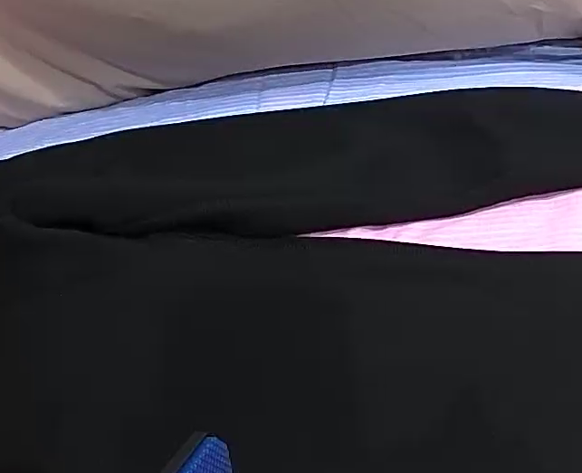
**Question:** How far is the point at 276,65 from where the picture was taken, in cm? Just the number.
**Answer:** 54.3

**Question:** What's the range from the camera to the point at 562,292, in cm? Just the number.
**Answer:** 26.5

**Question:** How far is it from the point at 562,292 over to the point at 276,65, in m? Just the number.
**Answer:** 0.378

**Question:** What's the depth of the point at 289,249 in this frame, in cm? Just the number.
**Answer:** 32.6

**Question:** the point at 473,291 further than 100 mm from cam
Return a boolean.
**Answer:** True

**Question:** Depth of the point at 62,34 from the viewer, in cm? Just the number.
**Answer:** 50.5

